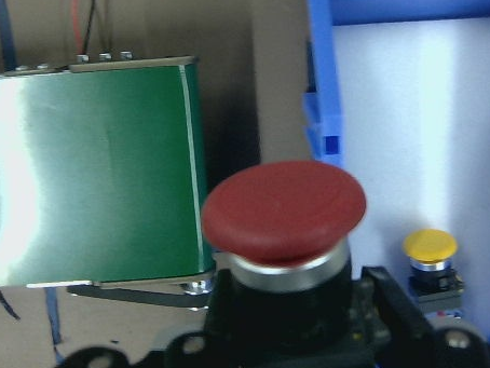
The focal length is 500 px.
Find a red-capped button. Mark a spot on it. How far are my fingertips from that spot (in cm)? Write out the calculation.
Where the fingertips would meet: at (302, 297), depth ≈ 16.0 cm
Red-capped button: at (276, 214), depth ≈ 13.2 cm
Forward = object depth − fingertip depth = 13.2 − 16.0 = -2.8 cm
Right of the fingertips ≈ -0.9 cm
Down from the fingertips ≈ -3.2 cm
Total distance = √(forward² + right² + down²) = √((-2.8)² + (-0.9)² + (-3.2)²) = 4.3 cm
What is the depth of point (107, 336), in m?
0.449
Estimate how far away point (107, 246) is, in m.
0.354
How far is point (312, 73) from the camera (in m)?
0.398
